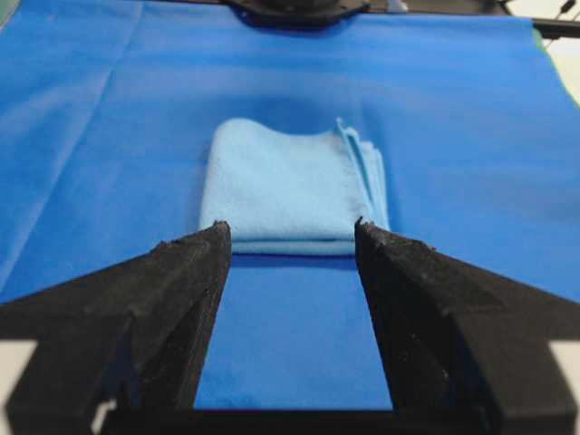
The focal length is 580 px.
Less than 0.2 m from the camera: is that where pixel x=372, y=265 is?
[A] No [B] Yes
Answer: B
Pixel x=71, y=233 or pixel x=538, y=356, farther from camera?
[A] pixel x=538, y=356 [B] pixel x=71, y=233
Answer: B
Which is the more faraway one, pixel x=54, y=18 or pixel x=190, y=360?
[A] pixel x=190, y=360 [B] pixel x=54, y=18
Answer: B
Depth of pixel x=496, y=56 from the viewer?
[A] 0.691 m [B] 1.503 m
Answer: A
